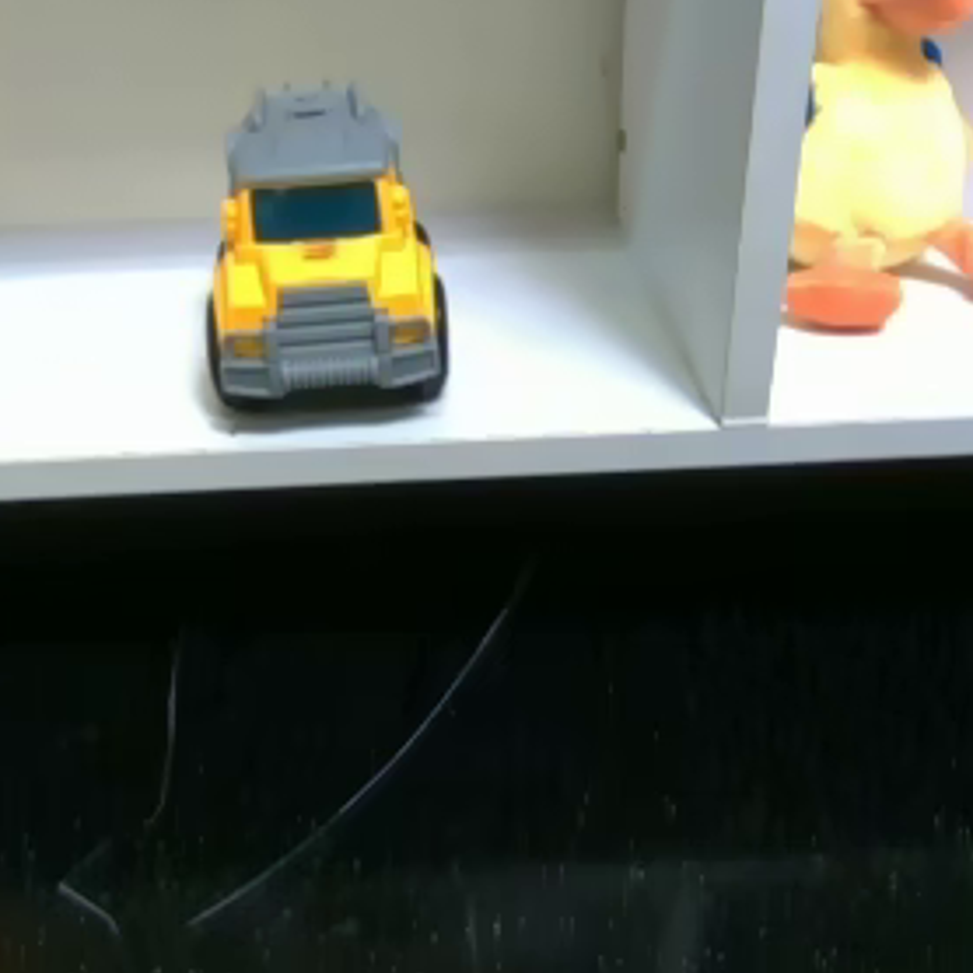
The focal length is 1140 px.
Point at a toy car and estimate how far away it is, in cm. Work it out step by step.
Pixel: (330, 320)
Edge pixels: (221, 251), (428, 242)
Apparent size = √((428 - 221)² + (251 - 242)²) = 207 px
Physical size ≈ 5.2 cm
Depth = focal length · physical size / apparent size = 1140 · 5.2 / 207 = 28.6 cm
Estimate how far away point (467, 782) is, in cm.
32.1
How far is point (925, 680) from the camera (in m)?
0.348
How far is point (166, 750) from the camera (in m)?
0.338
